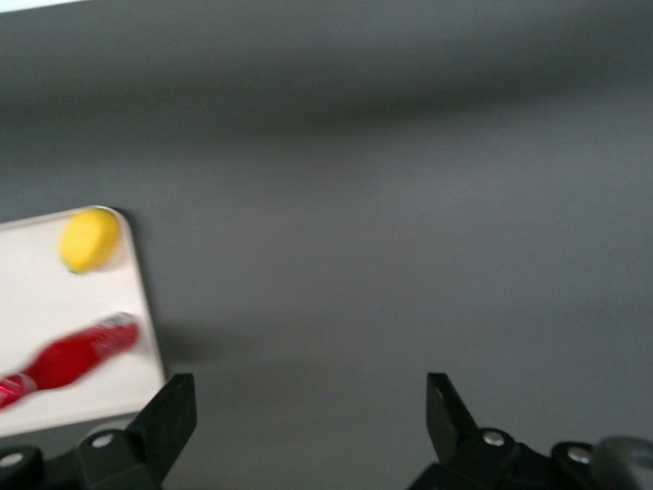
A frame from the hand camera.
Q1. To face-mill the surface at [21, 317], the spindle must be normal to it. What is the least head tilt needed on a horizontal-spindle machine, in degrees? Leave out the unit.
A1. 89

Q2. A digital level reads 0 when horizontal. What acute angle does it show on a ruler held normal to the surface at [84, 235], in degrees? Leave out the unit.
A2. 82

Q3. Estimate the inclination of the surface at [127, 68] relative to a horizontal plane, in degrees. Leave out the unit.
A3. 0

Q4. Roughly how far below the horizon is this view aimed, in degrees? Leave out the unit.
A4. 87

